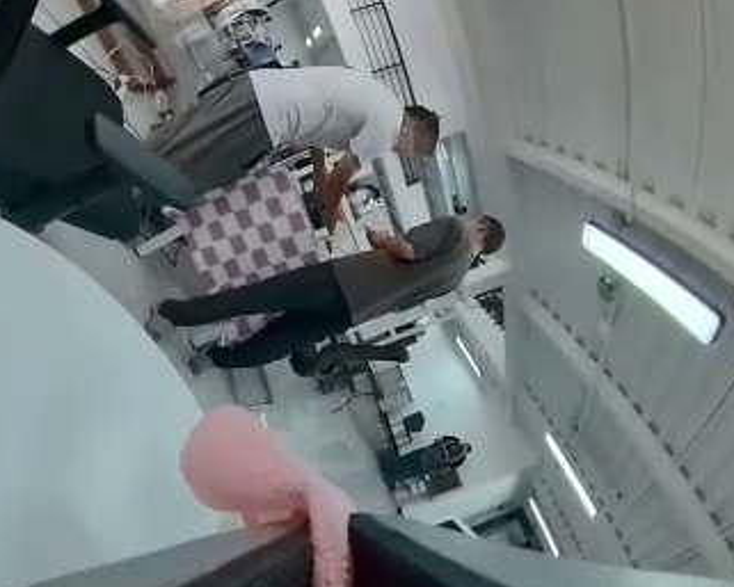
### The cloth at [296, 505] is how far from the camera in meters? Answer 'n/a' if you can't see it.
0.09 meters

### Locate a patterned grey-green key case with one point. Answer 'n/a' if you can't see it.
n/a

